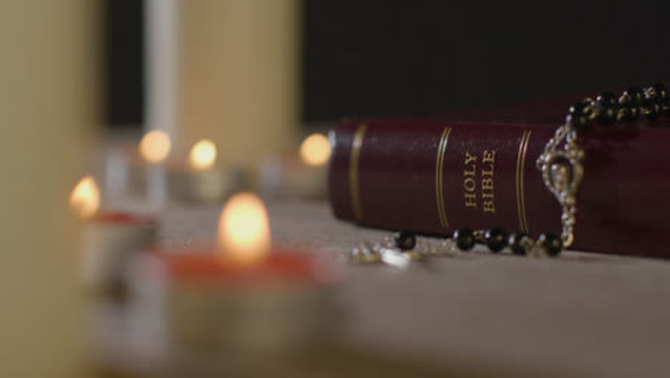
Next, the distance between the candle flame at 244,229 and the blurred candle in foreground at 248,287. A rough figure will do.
0.04 m
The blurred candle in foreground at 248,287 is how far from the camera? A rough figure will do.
0.28 m
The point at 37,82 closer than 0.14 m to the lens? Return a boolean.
False
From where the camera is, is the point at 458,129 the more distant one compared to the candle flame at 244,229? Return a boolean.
True
